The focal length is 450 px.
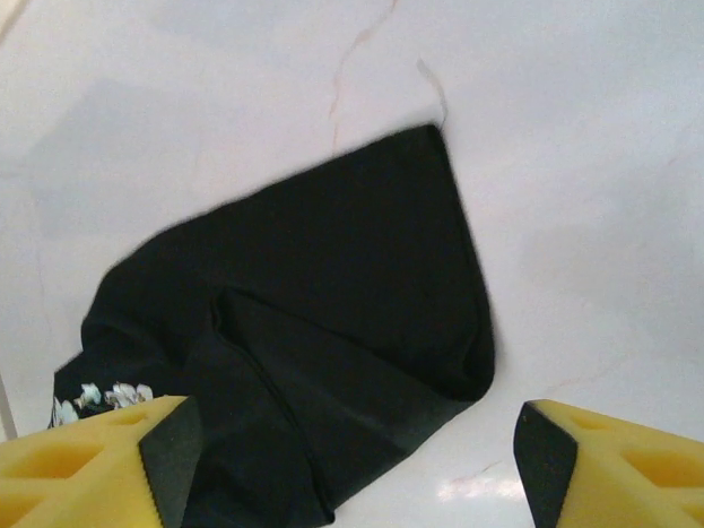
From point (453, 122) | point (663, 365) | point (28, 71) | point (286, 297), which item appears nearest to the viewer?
point (663, 365)

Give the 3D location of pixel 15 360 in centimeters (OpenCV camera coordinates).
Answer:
(-43.2, 12.3, 56.4)

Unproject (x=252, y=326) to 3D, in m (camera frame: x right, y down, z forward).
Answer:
(-0.068, 0.043, 0.306)

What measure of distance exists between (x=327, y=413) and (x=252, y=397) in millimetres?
64

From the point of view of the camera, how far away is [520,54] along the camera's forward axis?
20.1 centimetres

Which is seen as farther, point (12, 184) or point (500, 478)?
point (12, 184)

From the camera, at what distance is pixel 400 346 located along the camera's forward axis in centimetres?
24.9

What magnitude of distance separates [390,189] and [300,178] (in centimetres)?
6.2

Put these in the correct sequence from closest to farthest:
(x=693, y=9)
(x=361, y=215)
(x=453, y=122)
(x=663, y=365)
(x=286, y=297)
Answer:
(x=693, y=9) < (x=663, y=365) < (x=453, y=122) < (x=361, y=215) < (x=286, y=297)

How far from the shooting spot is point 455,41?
8.45 inches

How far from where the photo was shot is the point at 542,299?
210 mm

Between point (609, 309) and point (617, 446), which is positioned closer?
point (617, 446)

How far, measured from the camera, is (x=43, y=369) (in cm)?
52.2

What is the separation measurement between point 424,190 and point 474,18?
0.084 metres

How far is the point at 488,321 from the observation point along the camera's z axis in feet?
0.731

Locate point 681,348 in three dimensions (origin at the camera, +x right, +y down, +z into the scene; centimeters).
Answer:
(13.8, 3.5, 18.4)

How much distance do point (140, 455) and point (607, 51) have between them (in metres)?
0.215

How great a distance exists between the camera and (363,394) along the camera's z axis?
26.6 cm

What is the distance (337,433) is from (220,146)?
0.208 metres

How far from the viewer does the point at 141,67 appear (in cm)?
34.4

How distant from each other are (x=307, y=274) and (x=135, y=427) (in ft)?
0.666

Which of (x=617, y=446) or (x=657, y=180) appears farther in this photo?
(x=657, y=180)

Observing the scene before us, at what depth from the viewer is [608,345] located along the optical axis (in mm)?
198
